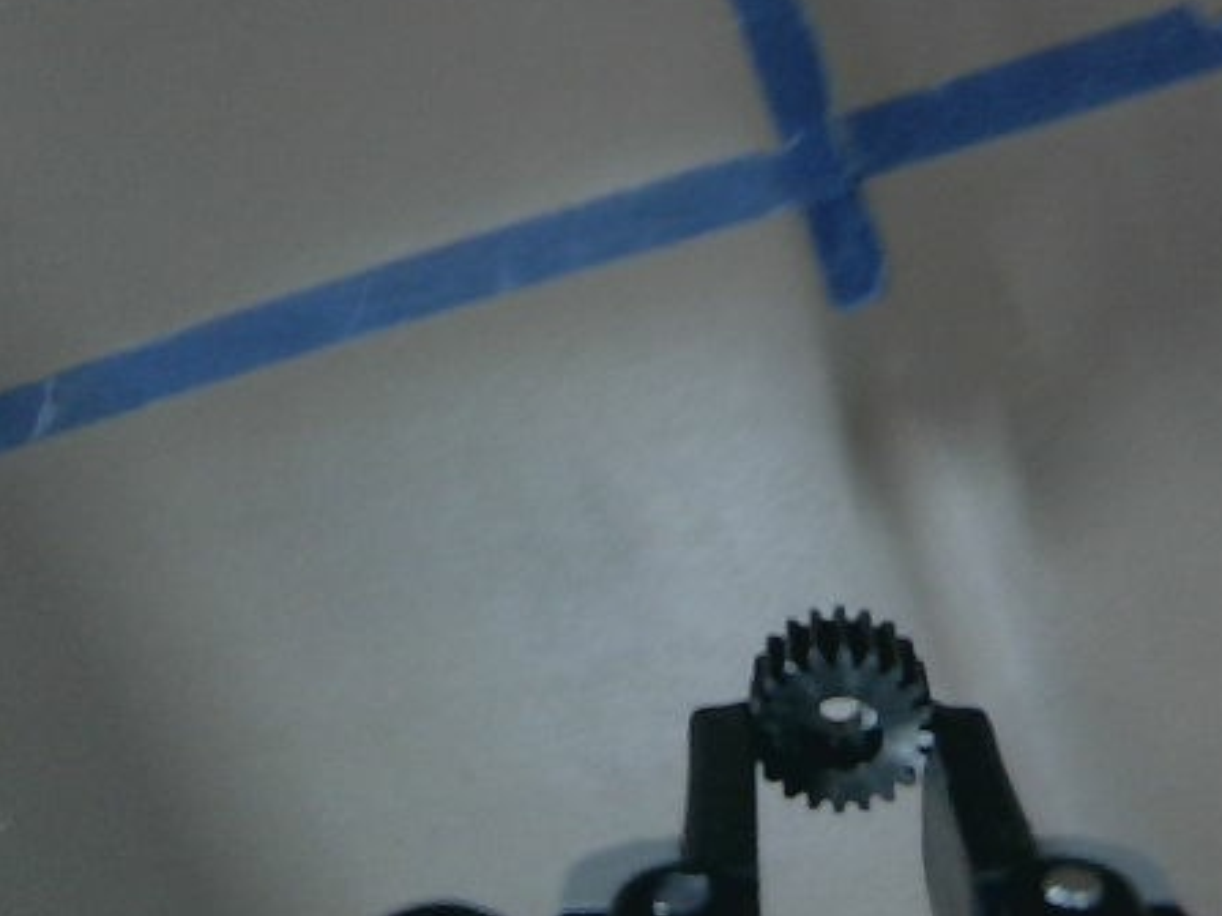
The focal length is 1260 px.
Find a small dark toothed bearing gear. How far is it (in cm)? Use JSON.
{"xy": [837, 687], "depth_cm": 14.8}
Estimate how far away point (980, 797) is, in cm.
13.3
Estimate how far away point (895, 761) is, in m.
0.150
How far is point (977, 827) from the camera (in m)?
0.127
